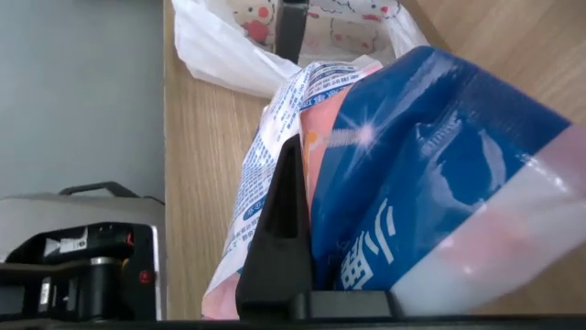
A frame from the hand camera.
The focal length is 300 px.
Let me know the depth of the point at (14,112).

Around 1093 mm.

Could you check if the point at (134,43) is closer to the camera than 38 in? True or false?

False.

